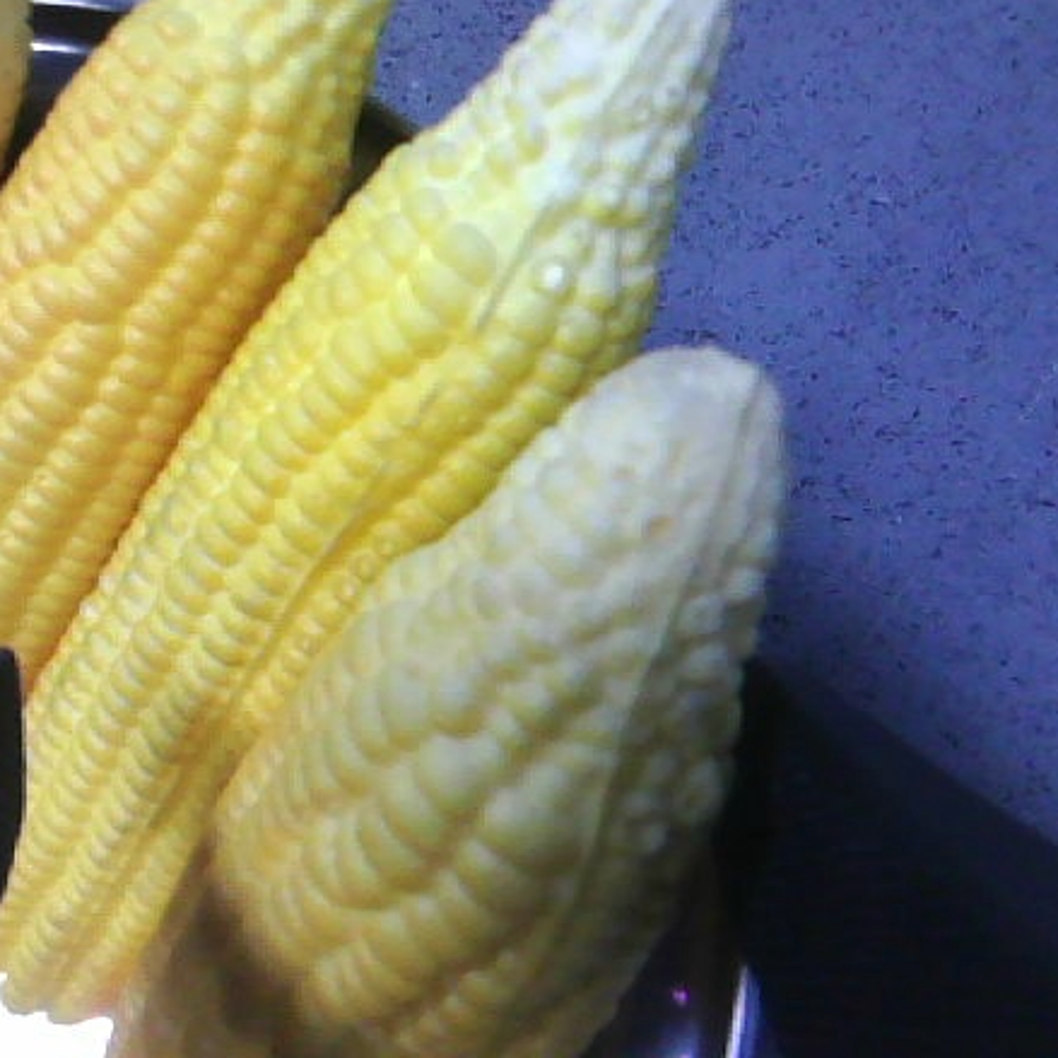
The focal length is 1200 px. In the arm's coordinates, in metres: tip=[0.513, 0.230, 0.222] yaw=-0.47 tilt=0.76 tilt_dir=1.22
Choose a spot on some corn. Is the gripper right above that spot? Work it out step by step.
Corn: pixel (480, 285)
Going straight down, the gripper lands at: (381, 744)
Error right in the picture ~ 0.011 m
Error up in the picture ~ 0.047 m
Picture right, in the arm's axes = (cos(yaw), sin(yaw)) = (cos(-0.47), sin(-0.47)) = (0.892, -0.453)
Picture up, in the arm's axes = (-sin(yaw), cos(yaw)) = (0.453, 0.892)
Move = error right * picture right + error up * picture up = 0.011 * (0.892, -0.453) + 0.047 * (0.453, 0.892) = (0.031, 0.037) m
Target = tip + move = (0.513, 0.230) + (0.031, 0.037) = (0.544, 0.267) m
Length of the move = sqrt(0.031**2 + 0.037**2) = 0.048 m
Lined up (within 0.02 m)? 0.048 >= 0.02, so no
